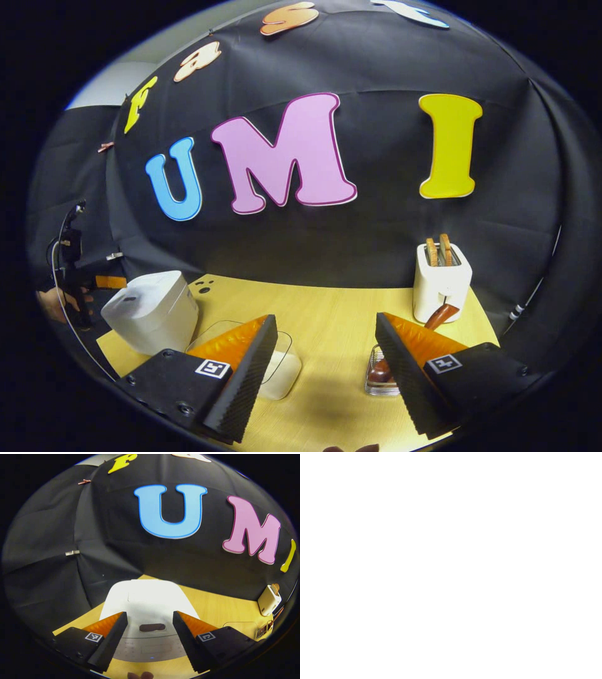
Q1. What's the camera's distance to the spot at pixel [383, 210] in centimeters? Tell me briefly.
A1. It's about 45.6 cm away.

Q2. What's the camera's distance to the spot at pixel [369, 197] in centimeters? Tell me briefly.
A2. It's about 44.8 cm away.

Q3. What's the camera's distance to the white chopstick holder at [441, 285] in centimeters? Tell me briefly.
A3. It's about 31.2 cm away.

Q4. What's the camera's distance to the spot at pixel [159, 213] in centimeters? Tell me briefly.
A4. It's about 66.1 cm away.

Q5. What's the camera's distance to the spot at pixel [233, 356] in centimeters? Tell me briefly.
A5. It's about 8.1 cm away.

